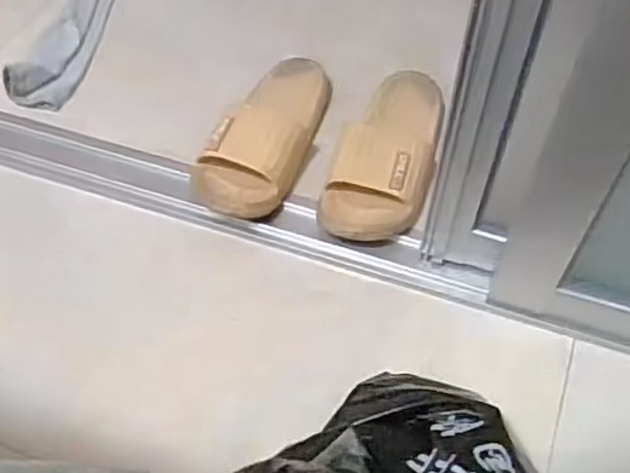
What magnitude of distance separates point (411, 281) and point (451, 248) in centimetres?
6.9

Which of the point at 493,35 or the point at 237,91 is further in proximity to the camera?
the point at 237,91

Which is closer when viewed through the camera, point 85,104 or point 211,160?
point 211,160

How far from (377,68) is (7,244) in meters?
0.505

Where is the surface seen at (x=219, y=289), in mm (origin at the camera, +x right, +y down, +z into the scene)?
(-118, 66, 833)

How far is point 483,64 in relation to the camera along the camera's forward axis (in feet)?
1.662

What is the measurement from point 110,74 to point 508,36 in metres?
0.600

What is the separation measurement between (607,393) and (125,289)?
1.798 ft

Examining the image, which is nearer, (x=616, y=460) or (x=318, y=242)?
(x=616, y=460)

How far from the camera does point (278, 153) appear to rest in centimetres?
74.9

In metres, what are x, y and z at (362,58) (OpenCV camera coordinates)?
(0.063, -0.234, 0.906)

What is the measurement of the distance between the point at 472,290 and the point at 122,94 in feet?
1.734

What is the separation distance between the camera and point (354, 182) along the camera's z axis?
2.436ft

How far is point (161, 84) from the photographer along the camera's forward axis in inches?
36.51

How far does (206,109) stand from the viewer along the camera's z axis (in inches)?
36.08

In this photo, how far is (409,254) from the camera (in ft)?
2.384

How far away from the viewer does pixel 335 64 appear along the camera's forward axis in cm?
92.1

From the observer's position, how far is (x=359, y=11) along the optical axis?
0.923 m

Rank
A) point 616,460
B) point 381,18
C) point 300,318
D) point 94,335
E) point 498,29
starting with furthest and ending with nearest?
1. point 381,18
2. point 300,318
3. point 94,335
4. point 616,460
5. point 498,29

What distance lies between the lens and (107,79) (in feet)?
3.000

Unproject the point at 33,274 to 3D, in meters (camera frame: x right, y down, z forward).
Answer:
(-0.321, 0.043, 0.778)

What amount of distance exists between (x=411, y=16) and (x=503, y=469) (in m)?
0.605

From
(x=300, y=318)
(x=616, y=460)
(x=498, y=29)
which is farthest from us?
(x=300, y=318)
